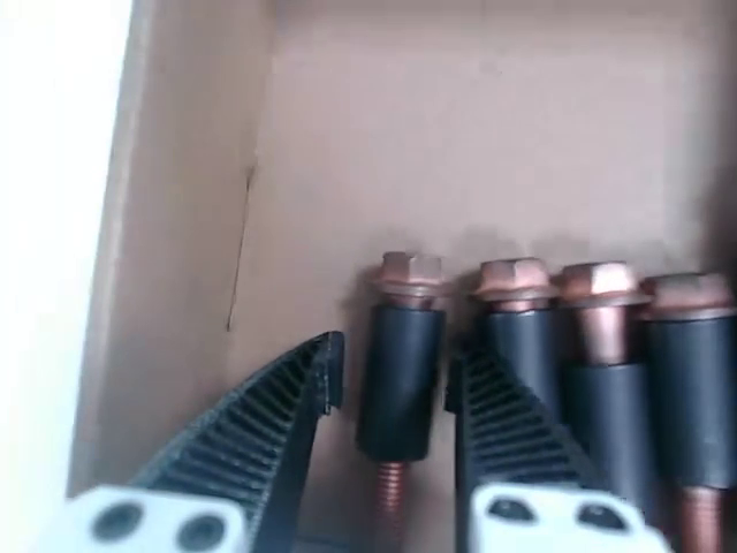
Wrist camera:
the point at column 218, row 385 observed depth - 15.6 cm
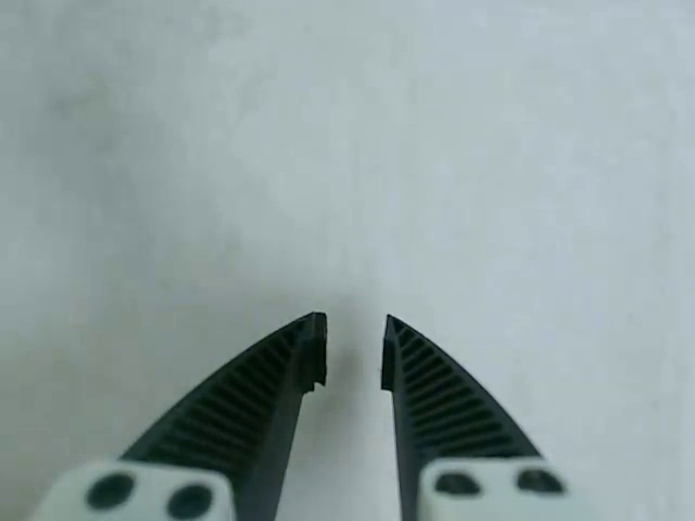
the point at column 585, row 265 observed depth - 13.9 cm
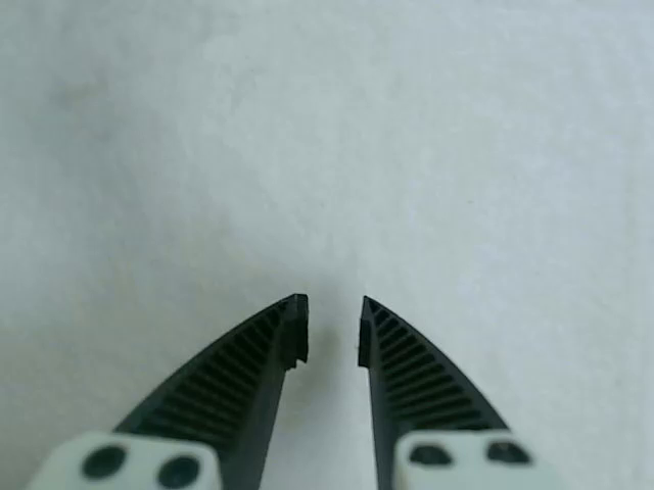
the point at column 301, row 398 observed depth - 13.6 cm
